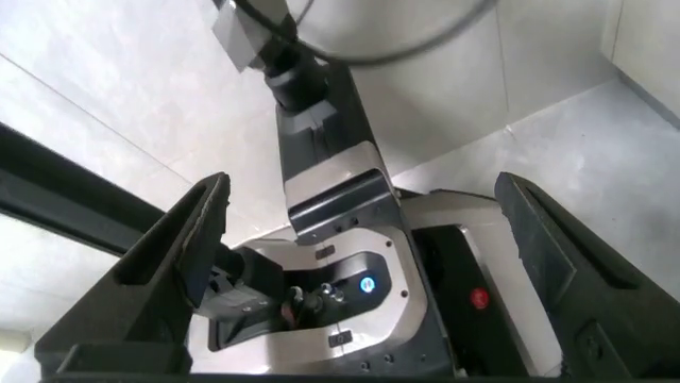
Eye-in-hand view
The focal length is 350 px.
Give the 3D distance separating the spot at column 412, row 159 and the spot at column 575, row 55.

Around 42.3 cm, point to point.

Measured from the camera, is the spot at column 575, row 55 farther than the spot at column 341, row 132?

Yep

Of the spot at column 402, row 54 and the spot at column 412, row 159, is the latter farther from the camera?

Yep

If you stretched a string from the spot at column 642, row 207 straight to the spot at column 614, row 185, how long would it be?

Somewhere around 6.3 cm.

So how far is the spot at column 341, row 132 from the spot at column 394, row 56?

29.3 cm or so.

